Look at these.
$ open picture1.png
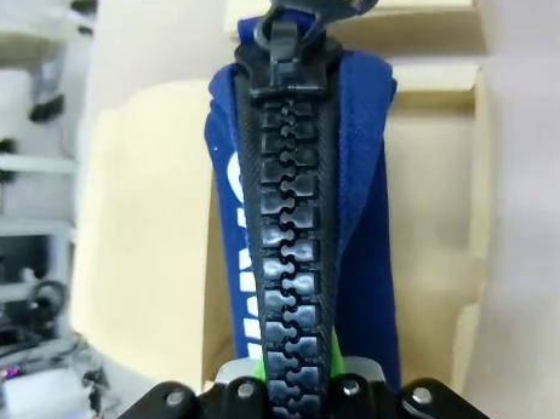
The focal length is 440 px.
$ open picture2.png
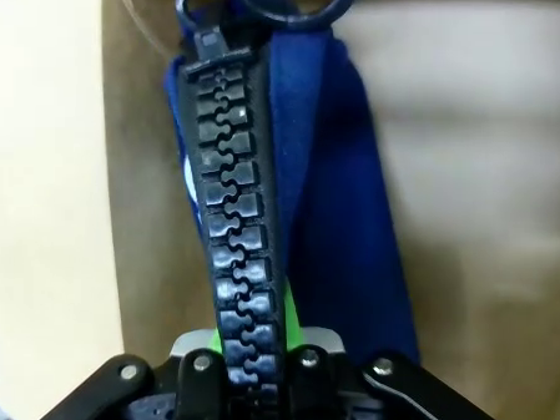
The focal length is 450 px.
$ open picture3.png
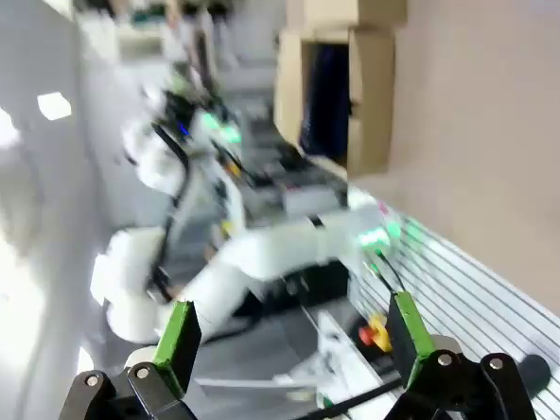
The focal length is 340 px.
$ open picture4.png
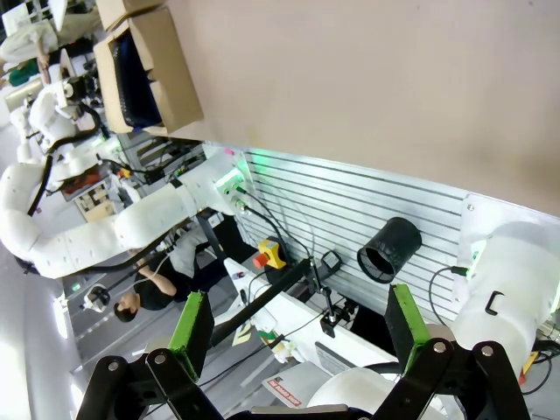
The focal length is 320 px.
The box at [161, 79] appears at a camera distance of 50.2 centimeters.
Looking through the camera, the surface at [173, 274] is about 270.1 centimeters away.
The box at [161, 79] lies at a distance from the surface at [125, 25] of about 14.0 centimeters.
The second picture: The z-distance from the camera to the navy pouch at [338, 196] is 16.7 centimeters.
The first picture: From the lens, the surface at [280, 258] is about 9.5 centimeters away.
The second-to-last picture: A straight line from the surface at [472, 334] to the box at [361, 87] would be 53.5 centimeters long.
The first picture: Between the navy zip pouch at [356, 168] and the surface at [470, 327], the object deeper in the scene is the surface at [470, 327].
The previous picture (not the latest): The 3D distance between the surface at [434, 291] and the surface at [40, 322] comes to 276.7 centimeters.
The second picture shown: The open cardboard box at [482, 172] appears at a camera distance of 18.2 centimeters.
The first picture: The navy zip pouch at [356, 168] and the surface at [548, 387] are 26.5 centimeters apart.
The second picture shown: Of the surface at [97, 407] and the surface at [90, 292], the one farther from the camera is the surface at [90, 292].
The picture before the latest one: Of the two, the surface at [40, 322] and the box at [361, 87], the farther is the surface at [40, 322].
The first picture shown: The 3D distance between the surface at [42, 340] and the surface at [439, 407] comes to 203.6 centimeters.
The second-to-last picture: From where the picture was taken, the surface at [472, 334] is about 60.8 centimeters away.
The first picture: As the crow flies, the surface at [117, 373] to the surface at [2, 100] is 181.9 centimeters.
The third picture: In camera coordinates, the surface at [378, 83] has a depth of 50.4 centimeters.
